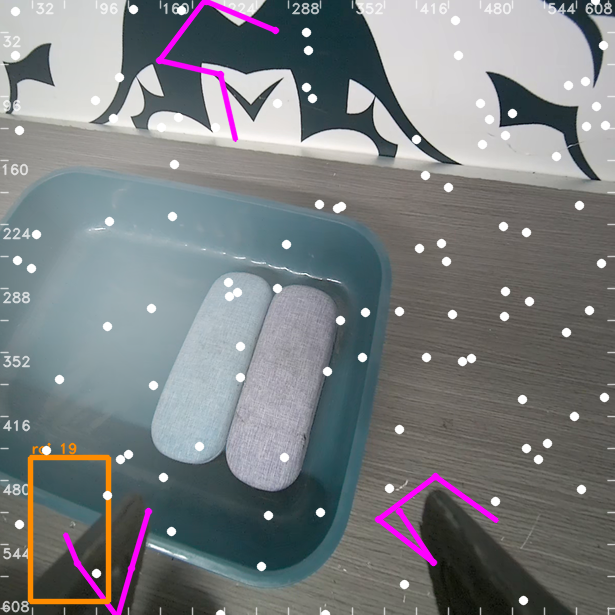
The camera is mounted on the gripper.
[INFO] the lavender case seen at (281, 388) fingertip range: 166 millimeters
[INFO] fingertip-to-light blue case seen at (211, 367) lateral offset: left 63 millimeters
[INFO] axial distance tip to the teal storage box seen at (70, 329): 231 millimeters
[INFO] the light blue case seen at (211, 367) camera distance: 273 millimeters
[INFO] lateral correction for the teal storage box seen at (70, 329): left 217 millimeters
